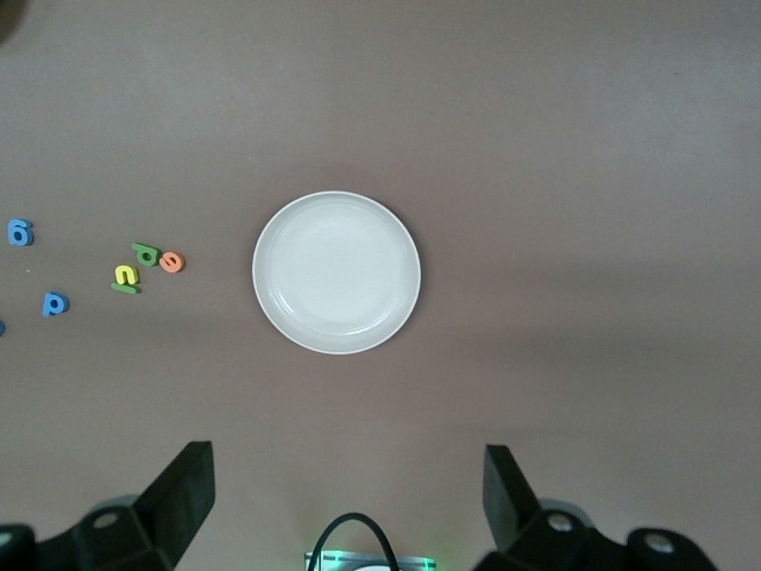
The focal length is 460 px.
<question>Lateral shift needed to align the end effector with the beige plate at pixel [337, 273]?</question>
<answer>Left by 4 cm</answer>
<question>Ignoring left-right and up-down, how far ahead of the fingers along the gripper's pointing direction is the beige plate at pixel [337, 273]?</question>
<answer>41 cm</answer>
